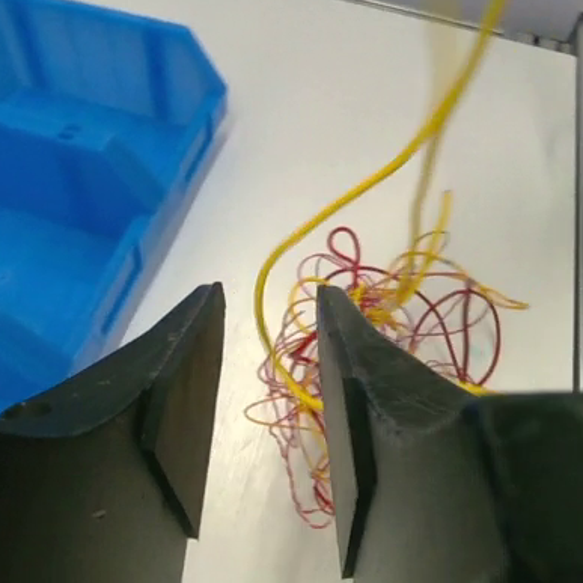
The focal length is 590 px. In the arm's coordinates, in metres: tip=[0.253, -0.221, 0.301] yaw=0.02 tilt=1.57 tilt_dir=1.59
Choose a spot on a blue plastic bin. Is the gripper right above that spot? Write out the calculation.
Blue plastic bin: pixel (2, 184)
Going straight down, the gripper lands at: (262, 542)
Error right in the image ~ -0.226 m
Error up in the image ~ 0.261 m
Image right, in the arm's axes = (cos(yaw), sin(yaw)) = (cos(0.02), sin(0.02)) = (1.000, 0.020)
Image up, in the arm's axes = (-sin(yaw), cos(yaw)) = (-0.020, 1.000)
Move = error right * image right + error up * image up = -0.226 * (1.000, 0.020) + 0.261 * (-0.020, 1.000) = (-0.231, 0.256) m
Goal = tip + move = (0.253, -0.221) + (-0.231, 0.256) = (0.022, 0.035) m
Distance to move = sqrt((-0.231)**2 + 0.256**2) = 0.345 m
Lined up (within 0.02 m)? 0.345 >= 0.02, so no
